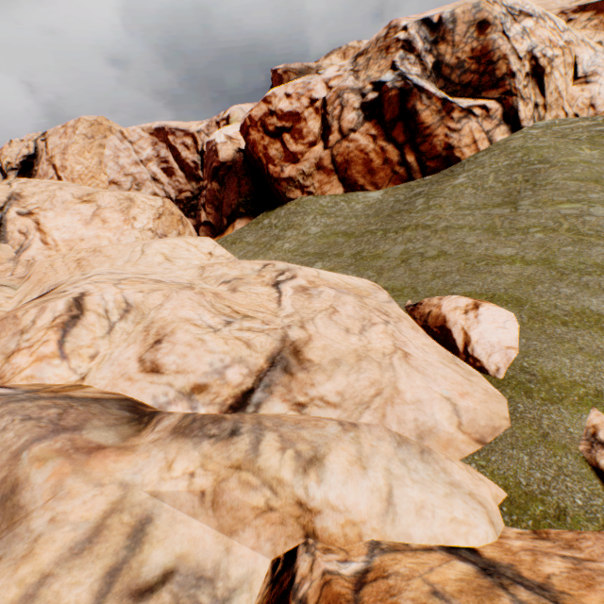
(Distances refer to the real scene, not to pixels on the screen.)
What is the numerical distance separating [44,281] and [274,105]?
2622 cm

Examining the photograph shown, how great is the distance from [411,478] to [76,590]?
171 inches

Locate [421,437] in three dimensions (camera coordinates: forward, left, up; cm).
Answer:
(629, -249, -282)

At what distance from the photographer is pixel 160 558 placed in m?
3.78

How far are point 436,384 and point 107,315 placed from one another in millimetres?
8676

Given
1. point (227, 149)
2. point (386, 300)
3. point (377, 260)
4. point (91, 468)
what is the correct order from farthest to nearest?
point (227, 149) > point (377, 260) > point (386, 300) > point (91, 468)

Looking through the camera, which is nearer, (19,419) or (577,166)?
(19,419)

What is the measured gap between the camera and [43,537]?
3566 mm

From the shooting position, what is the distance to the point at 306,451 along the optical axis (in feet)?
14.7

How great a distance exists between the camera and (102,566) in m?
3.50

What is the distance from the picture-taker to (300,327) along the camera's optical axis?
841 cm

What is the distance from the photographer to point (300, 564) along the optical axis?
3.72 meters

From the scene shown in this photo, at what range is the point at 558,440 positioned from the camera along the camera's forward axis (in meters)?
5.63

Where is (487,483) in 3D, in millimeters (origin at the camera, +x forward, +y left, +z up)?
(5227, -3209, -3144)

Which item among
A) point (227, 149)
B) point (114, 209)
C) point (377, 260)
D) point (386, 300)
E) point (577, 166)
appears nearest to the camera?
point (386, 300)

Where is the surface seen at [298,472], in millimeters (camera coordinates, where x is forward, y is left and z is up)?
(4281, 47, -2415)

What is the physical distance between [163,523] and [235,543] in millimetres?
1033

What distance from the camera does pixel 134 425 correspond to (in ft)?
18.7

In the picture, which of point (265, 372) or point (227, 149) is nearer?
point (265, 372)

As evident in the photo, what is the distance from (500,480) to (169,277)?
38.4 feet

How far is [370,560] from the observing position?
11.7 feet

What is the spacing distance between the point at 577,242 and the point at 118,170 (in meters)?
64.7

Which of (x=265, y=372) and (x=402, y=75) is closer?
(x=265, y=372)
